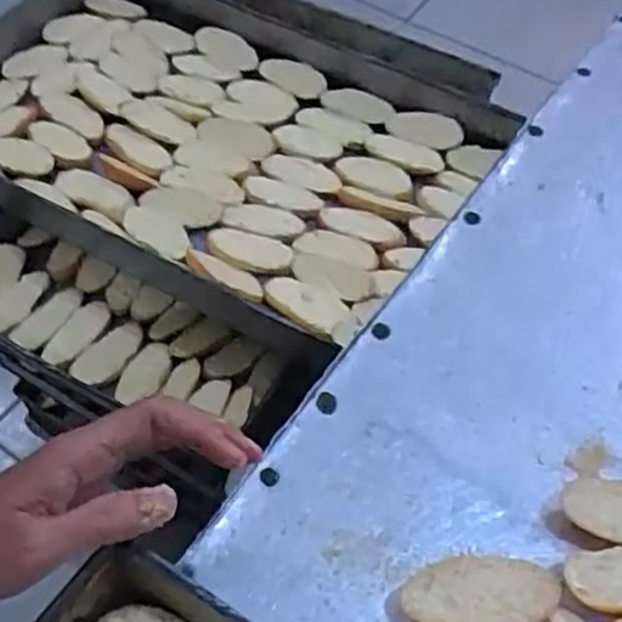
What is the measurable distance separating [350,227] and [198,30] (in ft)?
1.127

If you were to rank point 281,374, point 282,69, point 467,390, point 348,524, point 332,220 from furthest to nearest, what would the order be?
point 282,69 > point 332,220 > point 281,374 > point 467,390 > point 348,524

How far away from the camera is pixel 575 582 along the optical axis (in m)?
0.401

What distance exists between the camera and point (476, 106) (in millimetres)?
861

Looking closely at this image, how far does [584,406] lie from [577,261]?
0.388ft

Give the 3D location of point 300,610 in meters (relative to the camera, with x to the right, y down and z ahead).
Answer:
(-0.005, 0.160, 0.410)

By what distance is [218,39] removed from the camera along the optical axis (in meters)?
0.961

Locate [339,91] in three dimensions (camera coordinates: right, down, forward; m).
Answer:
(0.032, -0.248, 0.917)

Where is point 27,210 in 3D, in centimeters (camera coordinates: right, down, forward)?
(-28.2, -9.9, 78.7)

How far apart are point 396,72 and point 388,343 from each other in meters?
0.489

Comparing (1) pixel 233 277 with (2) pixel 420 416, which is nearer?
(2) pixel 420 416

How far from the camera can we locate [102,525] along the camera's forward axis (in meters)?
0.314

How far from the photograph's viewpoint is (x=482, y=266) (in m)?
0.555

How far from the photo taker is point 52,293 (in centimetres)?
83.1

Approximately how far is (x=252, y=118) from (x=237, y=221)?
0.485ft

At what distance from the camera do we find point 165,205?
32.16 inches

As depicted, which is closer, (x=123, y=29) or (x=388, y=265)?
(x=388, y=265)

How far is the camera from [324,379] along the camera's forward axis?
1.606ft

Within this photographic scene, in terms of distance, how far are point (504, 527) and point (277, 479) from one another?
13.1 centimetres

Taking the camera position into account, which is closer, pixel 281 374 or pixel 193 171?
pixel 281 374

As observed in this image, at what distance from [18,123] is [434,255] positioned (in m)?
0.557

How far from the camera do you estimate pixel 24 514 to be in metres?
0.321

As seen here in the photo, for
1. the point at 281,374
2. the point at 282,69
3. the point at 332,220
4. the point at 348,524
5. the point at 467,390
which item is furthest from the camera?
the point at 282,69
